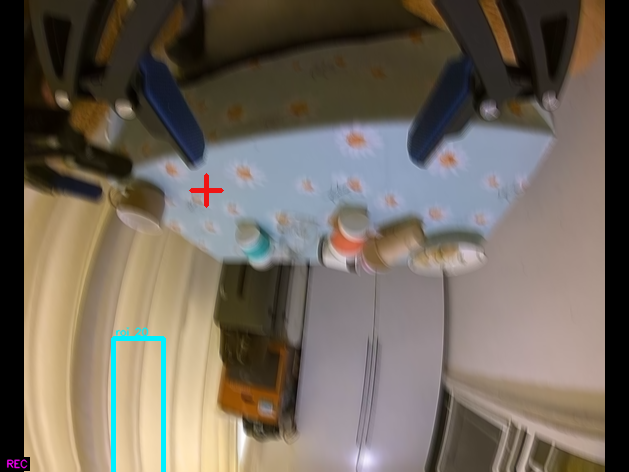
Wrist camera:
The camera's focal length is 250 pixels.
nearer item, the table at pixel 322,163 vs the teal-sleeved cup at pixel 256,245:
The table
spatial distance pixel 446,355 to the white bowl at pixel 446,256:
1.37 metres
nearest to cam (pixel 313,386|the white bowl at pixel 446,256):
The white bowl at pixel 446,256
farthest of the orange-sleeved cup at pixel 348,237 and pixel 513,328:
Pixel 513,328
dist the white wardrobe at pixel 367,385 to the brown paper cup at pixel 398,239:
1.46 metres
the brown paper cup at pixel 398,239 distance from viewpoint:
0.47 metres
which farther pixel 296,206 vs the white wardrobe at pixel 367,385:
The white wardrobe at pixel 367,385
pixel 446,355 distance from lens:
1.47 metres
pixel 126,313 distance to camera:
0.85 metres
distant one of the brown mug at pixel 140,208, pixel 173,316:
Pixel 173,316
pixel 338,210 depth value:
0.47 metres
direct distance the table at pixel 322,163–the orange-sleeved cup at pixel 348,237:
0.15 metres
